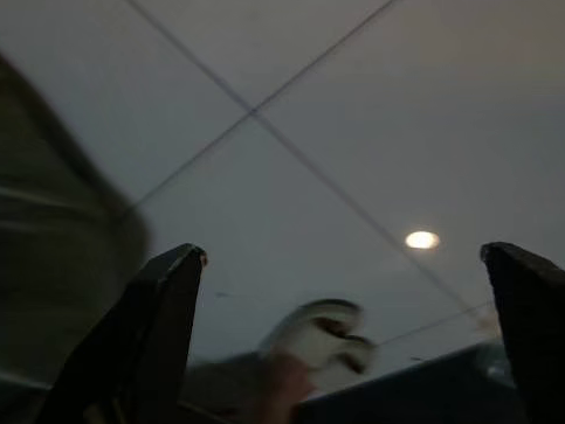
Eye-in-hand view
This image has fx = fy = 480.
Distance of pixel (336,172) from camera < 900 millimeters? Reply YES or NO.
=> YES
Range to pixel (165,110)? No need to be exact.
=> 25 inches
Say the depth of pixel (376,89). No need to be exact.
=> 24 inches
